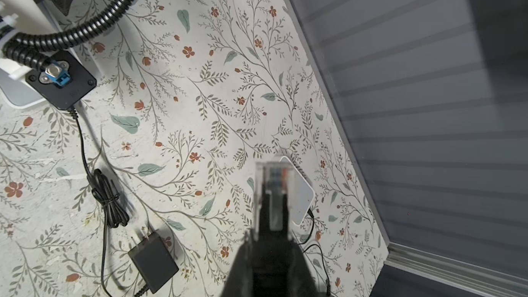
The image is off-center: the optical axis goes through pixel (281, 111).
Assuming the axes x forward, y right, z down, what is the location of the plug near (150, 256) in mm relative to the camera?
(295, -137, 155)
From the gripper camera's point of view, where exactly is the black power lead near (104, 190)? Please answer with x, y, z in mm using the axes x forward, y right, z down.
(284, -182, 82)
